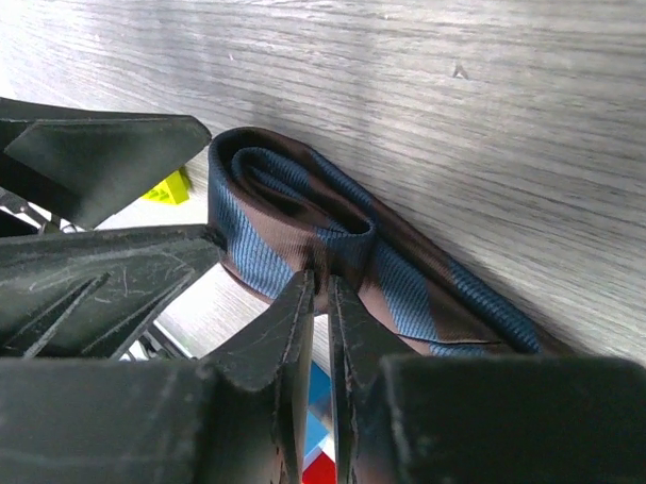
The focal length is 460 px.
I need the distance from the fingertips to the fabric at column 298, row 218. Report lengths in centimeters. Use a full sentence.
The fabric at column 298, row 218 sits 2.2 cm from the gripper's fingertips.
